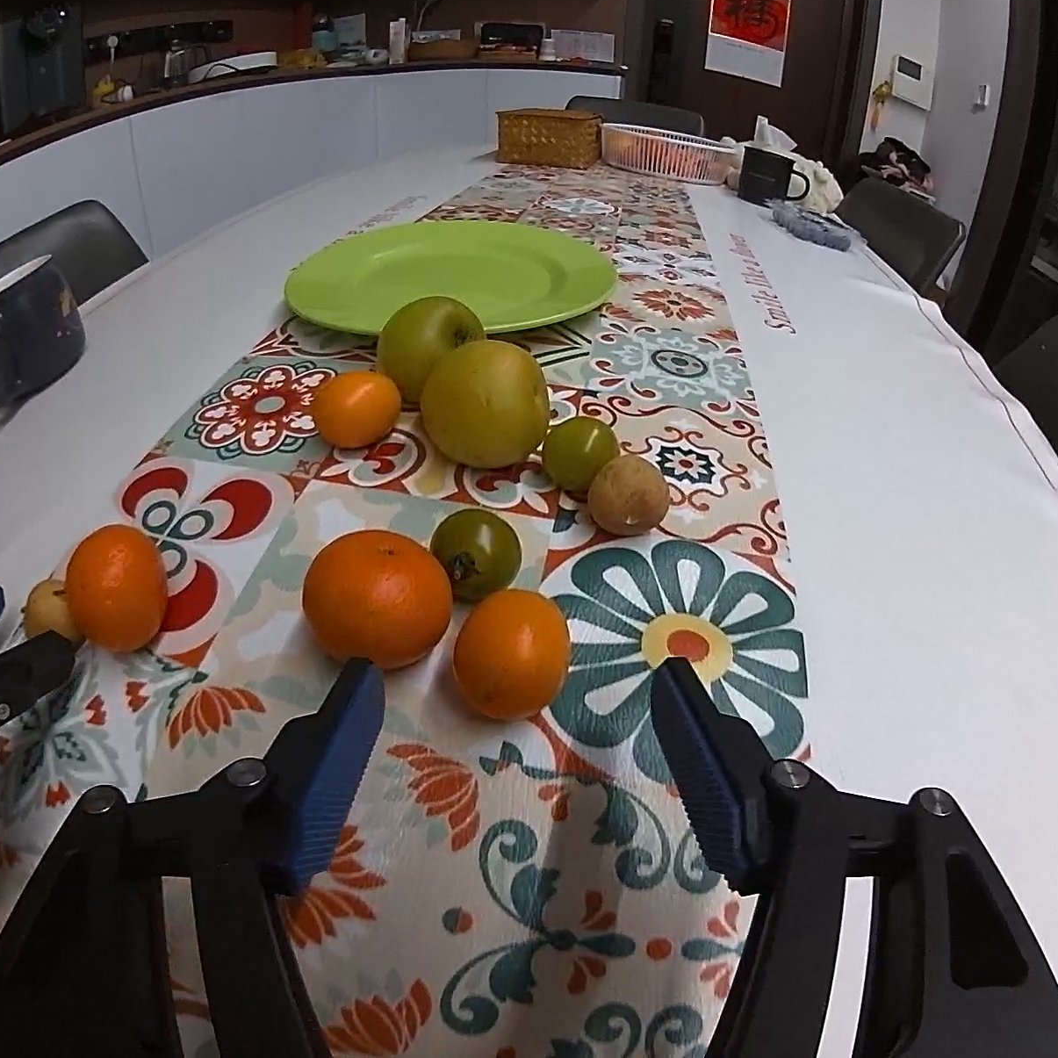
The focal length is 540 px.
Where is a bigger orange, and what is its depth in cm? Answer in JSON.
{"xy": [378, 600], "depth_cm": 13.6}
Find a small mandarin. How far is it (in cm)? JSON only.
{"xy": [358, 409], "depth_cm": 20.9}
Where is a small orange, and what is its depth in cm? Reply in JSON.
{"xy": [512, 655], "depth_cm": 13.4}
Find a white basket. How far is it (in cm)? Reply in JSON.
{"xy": [664, 150], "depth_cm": 73.0}
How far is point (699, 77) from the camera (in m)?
1.598
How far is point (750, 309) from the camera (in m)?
0.364
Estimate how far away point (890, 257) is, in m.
0.597
